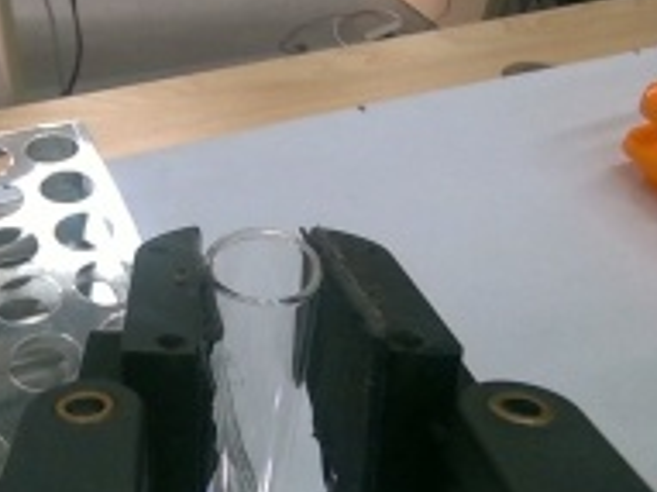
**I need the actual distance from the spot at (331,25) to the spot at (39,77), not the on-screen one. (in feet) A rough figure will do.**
3 feet

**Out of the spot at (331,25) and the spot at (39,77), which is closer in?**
the spot at (39,77)

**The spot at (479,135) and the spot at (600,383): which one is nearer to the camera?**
the spot at (600,383)

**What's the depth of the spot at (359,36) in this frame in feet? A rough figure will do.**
7 feet

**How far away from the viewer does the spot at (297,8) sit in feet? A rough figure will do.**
7 feet

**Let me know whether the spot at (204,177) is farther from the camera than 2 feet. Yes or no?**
no

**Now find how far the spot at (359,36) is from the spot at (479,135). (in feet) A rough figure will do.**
6 feet

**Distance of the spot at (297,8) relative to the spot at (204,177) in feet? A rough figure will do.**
6 feet

